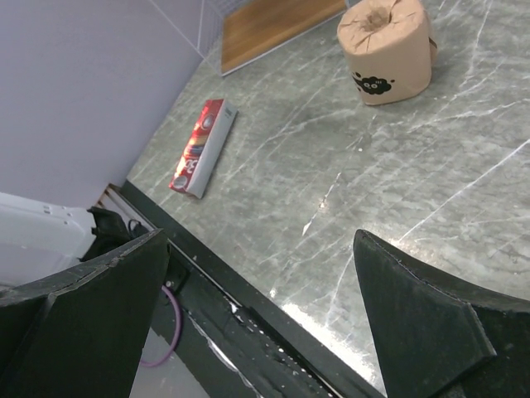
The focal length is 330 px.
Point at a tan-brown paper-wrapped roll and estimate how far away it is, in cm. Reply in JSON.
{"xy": [385, 35], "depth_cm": 39.1}
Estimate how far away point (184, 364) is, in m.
0.493
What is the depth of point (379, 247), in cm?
11.6
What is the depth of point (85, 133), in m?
0.721
